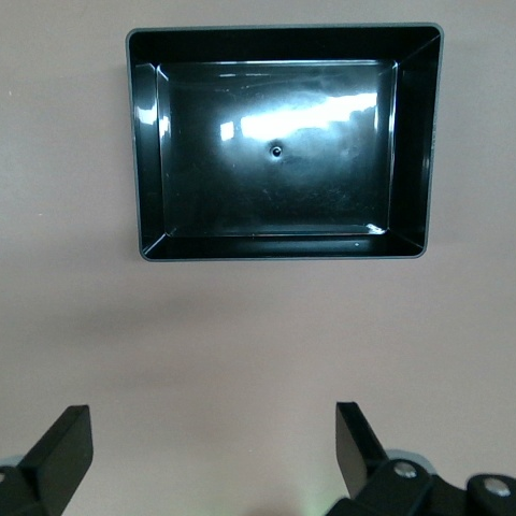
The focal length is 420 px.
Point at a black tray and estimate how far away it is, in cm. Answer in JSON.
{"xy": [283, 139], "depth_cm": 53.2}
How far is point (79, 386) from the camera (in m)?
0.617
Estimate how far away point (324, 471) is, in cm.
64.4
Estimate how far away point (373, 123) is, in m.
0.527
